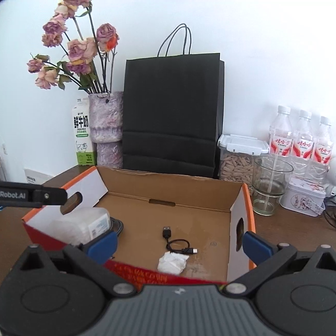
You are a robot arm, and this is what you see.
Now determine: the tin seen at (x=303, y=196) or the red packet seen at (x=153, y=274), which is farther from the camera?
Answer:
The tin is further.
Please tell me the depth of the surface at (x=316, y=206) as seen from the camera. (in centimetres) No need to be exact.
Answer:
About 34 centimetres.
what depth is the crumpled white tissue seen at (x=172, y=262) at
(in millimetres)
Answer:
228 millimetres, roughly.
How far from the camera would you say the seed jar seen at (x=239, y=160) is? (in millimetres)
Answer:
420 millimetres or so.
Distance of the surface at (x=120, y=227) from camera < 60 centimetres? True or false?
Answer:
true
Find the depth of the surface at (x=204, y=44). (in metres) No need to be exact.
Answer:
The surface at (x=204, y=44) sits about 0.45 metres away.
